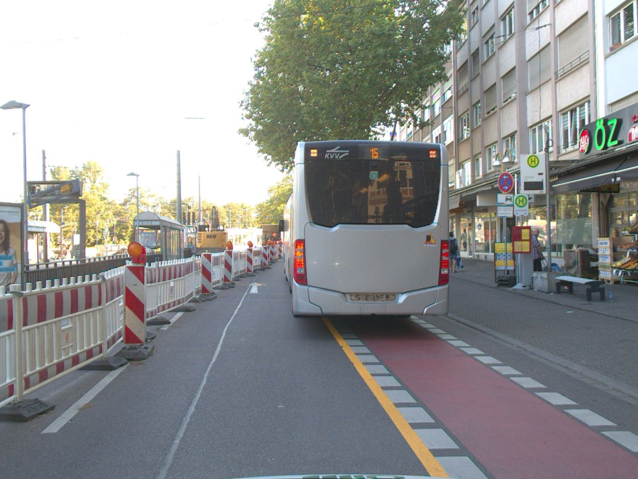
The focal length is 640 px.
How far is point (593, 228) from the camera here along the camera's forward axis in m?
22.2

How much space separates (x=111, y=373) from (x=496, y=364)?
4.69 m

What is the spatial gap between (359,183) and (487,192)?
21219 mm

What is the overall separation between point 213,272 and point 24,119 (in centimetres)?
576

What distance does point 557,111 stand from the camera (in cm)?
2533

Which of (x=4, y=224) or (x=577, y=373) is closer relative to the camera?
(x=577, y=373)

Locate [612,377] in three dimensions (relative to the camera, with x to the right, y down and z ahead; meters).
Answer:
(3.32, 1.49, 7.28)

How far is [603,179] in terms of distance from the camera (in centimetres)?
1683

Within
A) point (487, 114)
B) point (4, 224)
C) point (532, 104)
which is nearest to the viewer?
point (4, 224)

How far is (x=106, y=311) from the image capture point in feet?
26.5

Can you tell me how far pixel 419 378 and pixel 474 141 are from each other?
31841 millimetres

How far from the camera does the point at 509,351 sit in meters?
9.13

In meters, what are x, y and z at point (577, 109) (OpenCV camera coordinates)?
(9.58, -4.59, 23.82)

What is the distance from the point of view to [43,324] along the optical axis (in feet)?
20.4

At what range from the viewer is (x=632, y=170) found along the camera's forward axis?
15344 mm

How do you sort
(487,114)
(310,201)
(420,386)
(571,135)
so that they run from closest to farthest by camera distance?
(420,386) < (310,201) < (571,135) < (487,114)

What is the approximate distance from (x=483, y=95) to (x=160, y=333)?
27.7 m

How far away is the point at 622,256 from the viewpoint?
1933 centimetres

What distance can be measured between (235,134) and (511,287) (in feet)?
64.8

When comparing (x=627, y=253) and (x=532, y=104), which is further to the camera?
(x=532, y=104)

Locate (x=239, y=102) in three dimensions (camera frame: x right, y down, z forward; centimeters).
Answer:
(-431, -705, 3483)

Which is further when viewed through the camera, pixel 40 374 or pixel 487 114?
pixel 487 114

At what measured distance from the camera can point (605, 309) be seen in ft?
42.6
